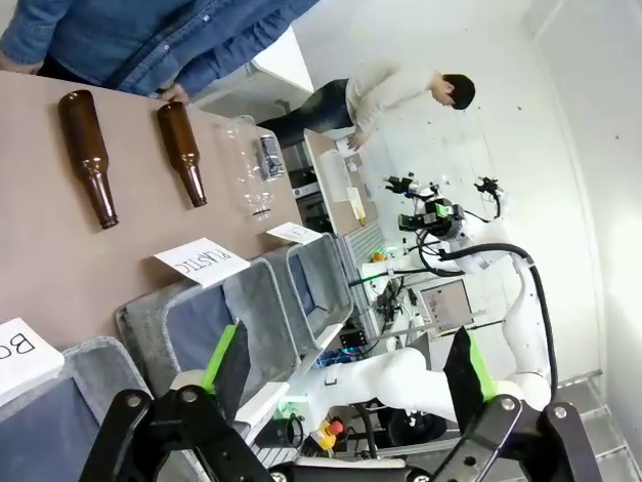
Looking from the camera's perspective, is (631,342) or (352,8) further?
(352,8)

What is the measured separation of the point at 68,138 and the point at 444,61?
11.589 feet

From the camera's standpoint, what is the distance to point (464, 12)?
9.677 ft

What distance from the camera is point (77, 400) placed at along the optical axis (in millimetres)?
341

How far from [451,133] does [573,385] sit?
313.8 centimetres

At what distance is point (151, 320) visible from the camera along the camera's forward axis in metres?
0.411

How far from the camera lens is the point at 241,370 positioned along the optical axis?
0.133 m

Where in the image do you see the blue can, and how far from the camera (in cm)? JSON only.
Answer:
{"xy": [269, 157], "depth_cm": 94.2}

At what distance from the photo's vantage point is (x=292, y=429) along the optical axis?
2.805 feet

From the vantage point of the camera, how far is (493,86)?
3093mm

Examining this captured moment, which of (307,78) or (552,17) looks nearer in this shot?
(307,78)

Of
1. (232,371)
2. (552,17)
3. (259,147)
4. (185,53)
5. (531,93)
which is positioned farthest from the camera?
(531,93)

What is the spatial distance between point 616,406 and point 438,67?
3.855 meters

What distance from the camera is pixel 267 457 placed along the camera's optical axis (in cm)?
82.9

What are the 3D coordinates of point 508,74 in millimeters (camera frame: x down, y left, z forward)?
(-1615, -1806, 3029)

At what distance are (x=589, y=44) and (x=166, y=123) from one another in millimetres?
3063

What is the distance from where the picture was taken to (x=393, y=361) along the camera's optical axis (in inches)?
35.08

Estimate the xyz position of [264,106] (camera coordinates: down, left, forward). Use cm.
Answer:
(-119.8, 50.0, 313.7)
